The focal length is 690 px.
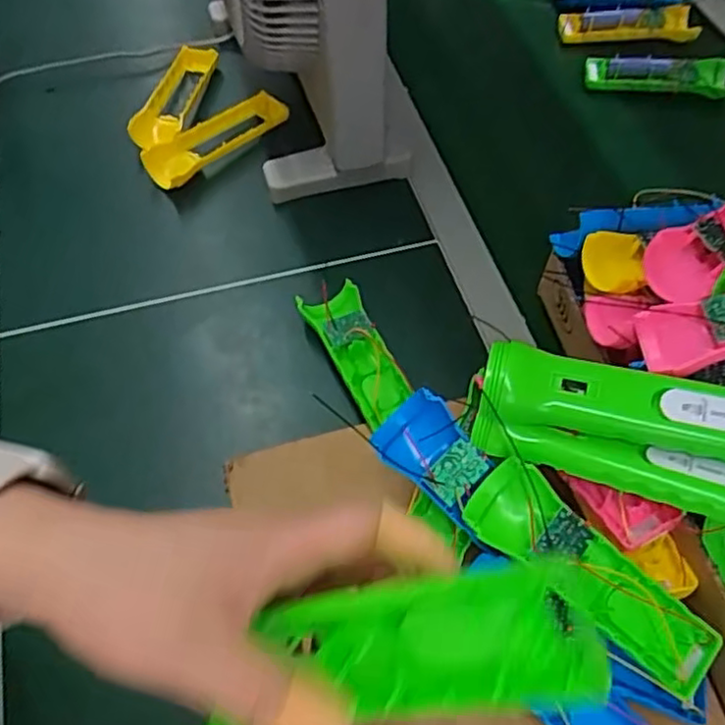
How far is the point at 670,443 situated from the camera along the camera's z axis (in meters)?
0.378

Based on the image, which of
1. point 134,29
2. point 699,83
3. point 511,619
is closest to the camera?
point 511,619

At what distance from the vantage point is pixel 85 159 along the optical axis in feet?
2.619

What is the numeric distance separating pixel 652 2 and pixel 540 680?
72.5 centimetres

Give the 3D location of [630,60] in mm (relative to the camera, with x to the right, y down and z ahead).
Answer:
(261, -294, 685)

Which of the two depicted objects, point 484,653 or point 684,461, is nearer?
point 484,653

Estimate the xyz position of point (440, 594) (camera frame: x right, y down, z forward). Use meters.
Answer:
(0.024, 0.073, 0.217)

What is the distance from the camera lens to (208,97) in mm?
836

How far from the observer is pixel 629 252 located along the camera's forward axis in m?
0.489

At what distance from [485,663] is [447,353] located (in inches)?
17.77

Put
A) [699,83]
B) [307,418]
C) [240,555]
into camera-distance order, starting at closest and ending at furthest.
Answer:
[240,555] → [307,418] → [699,83]

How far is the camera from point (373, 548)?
0.237m

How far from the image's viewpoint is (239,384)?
58.0 centimetres

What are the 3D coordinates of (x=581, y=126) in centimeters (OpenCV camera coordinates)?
(25.3, -27.4, 81.1)

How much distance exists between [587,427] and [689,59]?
0.474 m

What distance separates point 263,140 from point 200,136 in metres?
0.065

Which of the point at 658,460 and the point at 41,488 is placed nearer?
the point at 41,488

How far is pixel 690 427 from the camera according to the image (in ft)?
1.216

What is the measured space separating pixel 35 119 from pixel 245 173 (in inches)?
11.49

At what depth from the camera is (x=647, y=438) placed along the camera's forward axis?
381mm

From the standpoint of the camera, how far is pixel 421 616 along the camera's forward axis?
0.220 m

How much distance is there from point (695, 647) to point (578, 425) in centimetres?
13.5

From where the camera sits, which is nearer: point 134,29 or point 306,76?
point 306,76
